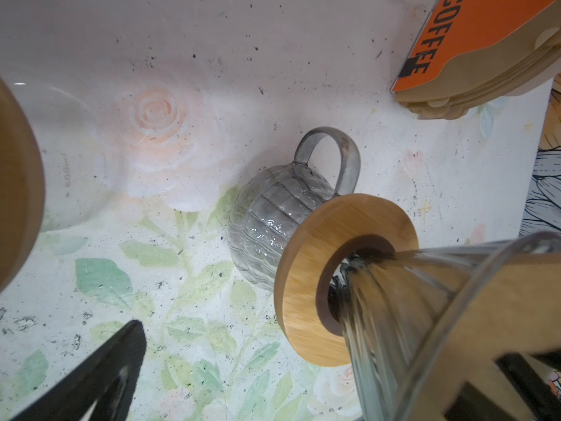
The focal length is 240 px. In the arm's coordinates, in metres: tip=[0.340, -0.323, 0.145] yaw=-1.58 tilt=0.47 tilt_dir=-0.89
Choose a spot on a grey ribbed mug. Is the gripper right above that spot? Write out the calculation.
Grey ribbed mug: pixel (271, 220)
Going straight down, the gripper lands at: (206, 233)
Offset right in the picture ≈ 0.038 m
Offset up in the picture ≈ 0.021 m
Picture right, in the arm's axes = (cos(yaw), sin(yaw)) = (cos(-1.58), sin(-1.58)) = (-0.009, -1.000)
Picture up, in the arm's axes = (-sin(yaw), cos(yaw)) = (1.000, -0.009)
Move = offset right × picture right + offset up × picture up = 0.038 × (-0.009, -1.000) + 0.021 × (1.000, -0.009) = (0.021, -0.038) m
Target = tip + move = (0.340, -0.323) + (0.021, -0.038) = (0.361, -0.361) m
Length of the move = √(0.021² + (-0.038)²) = 0.043 m
Lined up (within 0.02 m)? 0.043 ≥ 0.02, so no
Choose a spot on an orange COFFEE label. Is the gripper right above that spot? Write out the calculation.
Orange COFFEE label: pixel (488, 44)
Going straight down, the gripper lands at: (206, 233)
Offset right in the picture ≈ 0.216 m
Offset up in the picture ≈ 0.145 m
Picture right, in the arm's axes = (cos(yaw), sin(yaw)) = (cos(-1.58), sin(-1.58)) = (-0.009, -1.000)
Picture up, in the arm's axes = (-sin(yaw), cos(yaw)) = (1.000, -0.009)
Move = offset right × picture right + offset up × picture up = 0.216 × (-0.009, -1.000) + 0.145 × (1.000, -0.009) = (0.143, -0.217) m
Target = tip + move = (0.340, -0.323) + (0.143, -0.217) = (0.483, -0.540) m
Length of the move = √(0.143² + (-0.217)²) = 0.260 m
Lined up (within 0.02 m)? 0.260 ≥ 0.02, so no
